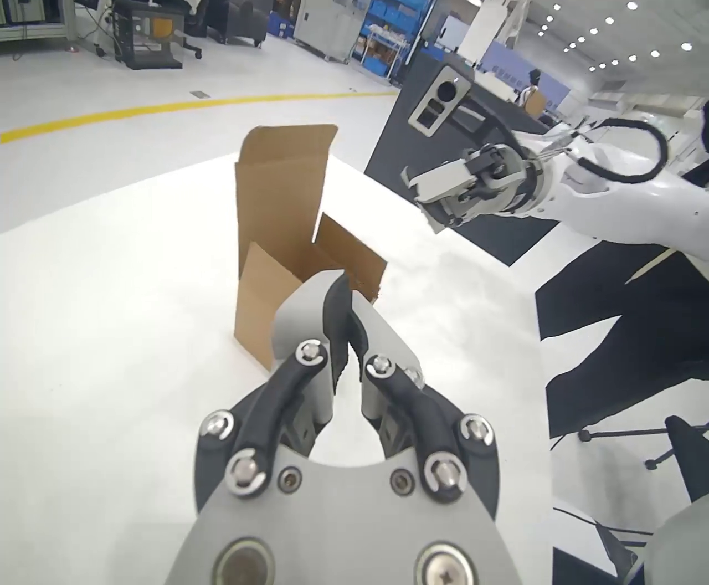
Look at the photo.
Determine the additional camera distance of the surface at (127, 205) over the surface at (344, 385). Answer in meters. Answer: 0.04m.
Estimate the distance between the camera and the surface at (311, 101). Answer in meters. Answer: 3.00m.
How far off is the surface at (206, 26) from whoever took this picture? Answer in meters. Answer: 3.11m.
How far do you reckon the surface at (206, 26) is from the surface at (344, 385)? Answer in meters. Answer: 4.89m.
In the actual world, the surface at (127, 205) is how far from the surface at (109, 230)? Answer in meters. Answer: 0.05m.
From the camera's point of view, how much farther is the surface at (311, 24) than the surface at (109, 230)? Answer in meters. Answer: 4.37m.
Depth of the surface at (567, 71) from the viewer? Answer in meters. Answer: 4.36m.
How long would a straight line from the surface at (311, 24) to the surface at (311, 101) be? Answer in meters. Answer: 3.25m.
